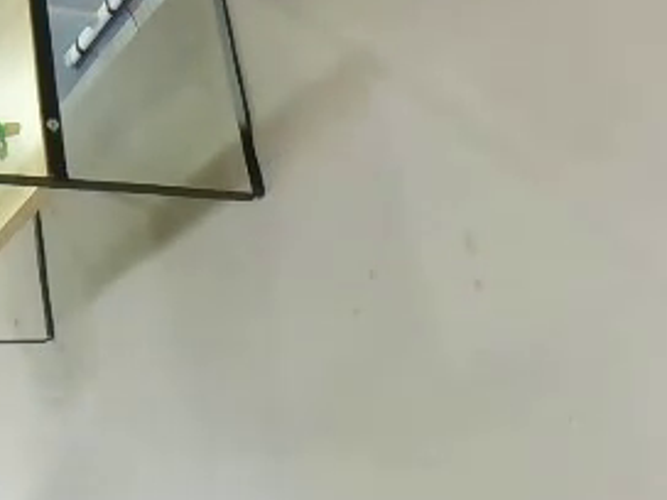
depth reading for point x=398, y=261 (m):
0.515
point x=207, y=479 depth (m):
0.663
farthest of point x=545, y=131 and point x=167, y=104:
point x=167, y=104
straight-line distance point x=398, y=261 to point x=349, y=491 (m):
0.149
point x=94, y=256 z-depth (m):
0.821
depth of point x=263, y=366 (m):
0.613
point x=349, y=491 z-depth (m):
0.540
